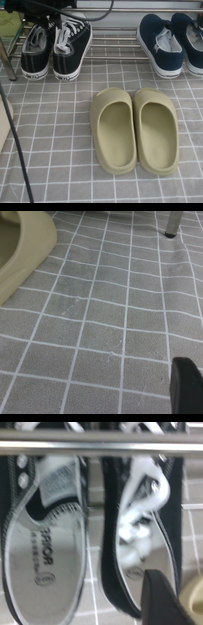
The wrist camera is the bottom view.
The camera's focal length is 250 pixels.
**Question:** What is the depth value of the spot at (83, 600) (cm)?
**Answer:** Estimated at 31.4 centimeters.

**Question:** From the camera, how far is the spot at (183, 480) (cm)?
**Answer:** That's 36.2 centimeters.

**Question:** I'm wondering how far the spot at (197, 512) is from the spot at (98, 500). (Unit: cm)
**Answer:** They're about 14.0 centimeters apart.

